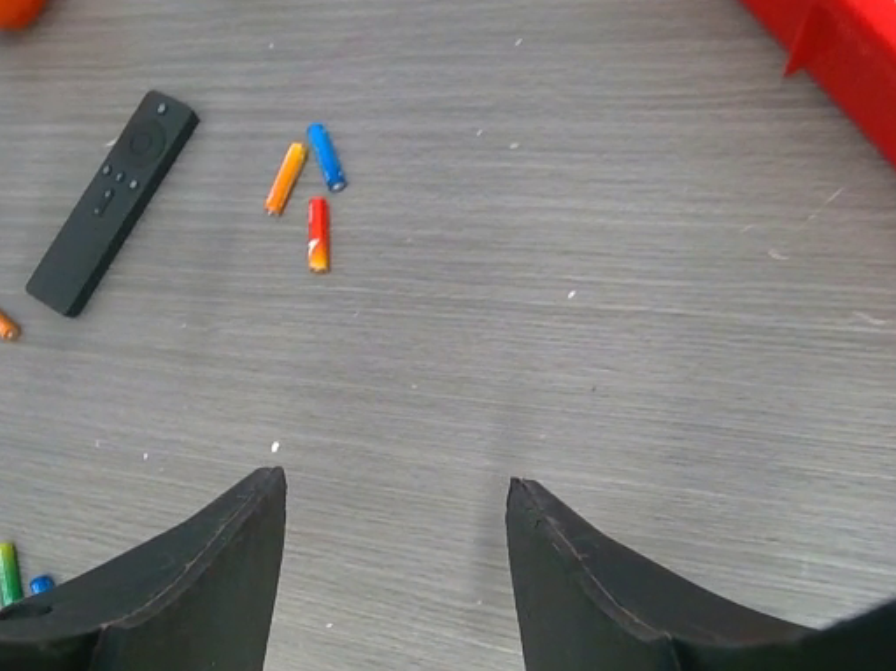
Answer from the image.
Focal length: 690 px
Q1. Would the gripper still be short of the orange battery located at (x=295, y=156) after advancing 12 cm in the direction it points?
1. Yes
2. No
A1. 1

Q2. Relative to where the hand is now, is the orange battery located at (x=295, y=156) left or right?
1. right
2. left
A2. 2

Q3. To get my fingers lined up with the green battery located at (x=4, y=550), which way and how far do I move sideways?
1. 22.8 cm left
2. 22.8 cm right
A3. 1

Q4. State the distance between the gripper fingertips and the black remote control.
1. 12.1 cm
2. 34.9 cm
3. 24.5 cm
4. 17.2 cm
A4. 2

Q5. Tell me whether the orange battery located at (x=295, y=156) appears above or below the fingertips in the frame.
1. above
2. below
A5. 1

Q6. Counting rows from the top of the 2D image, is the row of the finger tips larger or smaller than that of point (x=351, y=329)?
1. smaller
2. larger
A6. 2

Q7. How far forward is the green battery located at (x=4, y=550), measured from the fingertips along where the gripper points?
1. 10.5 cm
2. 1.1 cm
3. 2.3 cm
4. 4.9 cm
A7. 1

